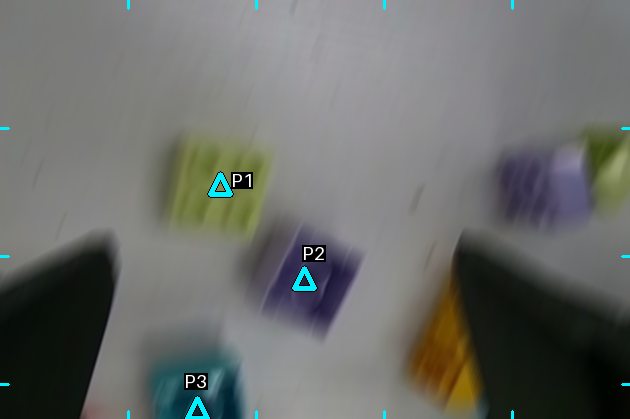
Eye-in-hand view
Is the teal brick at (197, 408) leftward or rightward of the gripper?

left

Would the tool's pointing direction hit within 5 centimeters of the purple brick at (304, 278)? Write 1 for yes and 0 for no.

0

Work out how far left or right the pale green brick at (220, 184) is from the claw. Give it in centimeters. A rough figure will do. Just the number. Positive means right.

-2

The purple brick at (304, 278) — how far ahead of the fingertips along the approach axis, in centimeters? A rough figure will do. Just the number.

4

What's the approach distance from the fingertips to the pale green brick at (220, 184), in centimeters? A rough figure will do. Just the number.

5

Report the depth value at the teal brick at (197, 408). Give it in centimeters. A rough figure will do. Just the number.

22

